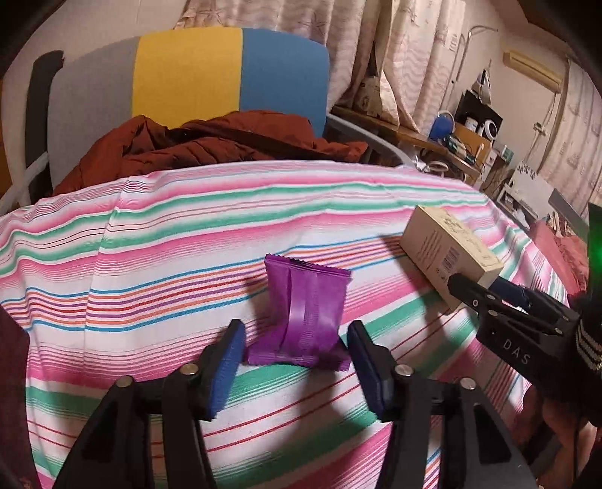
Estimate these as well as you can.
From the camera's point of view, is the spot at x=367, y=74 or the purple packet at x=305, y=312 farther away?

the spot at x=367, y=74

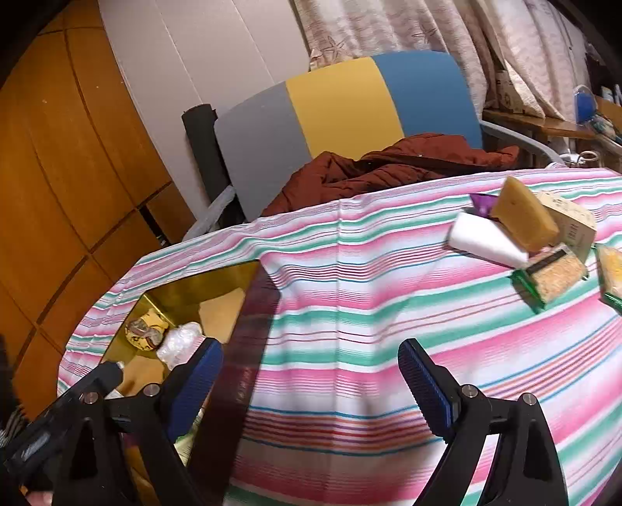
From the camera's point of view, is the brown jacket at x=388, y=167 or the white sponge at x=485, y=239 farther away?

the brown jacket

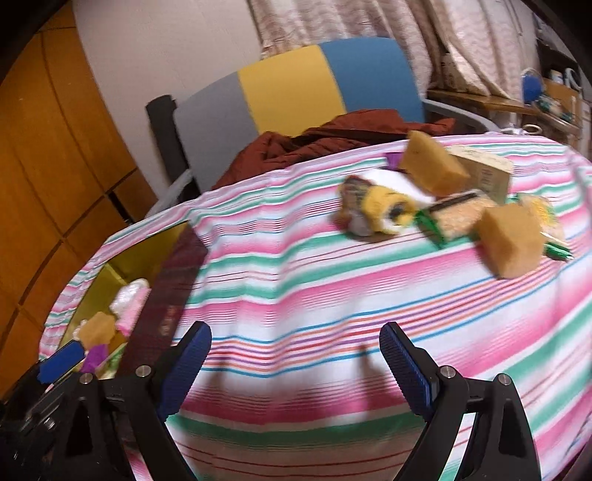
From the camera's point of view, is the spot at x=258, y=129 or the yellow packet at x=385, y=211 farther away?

the spot at x=258, y=129

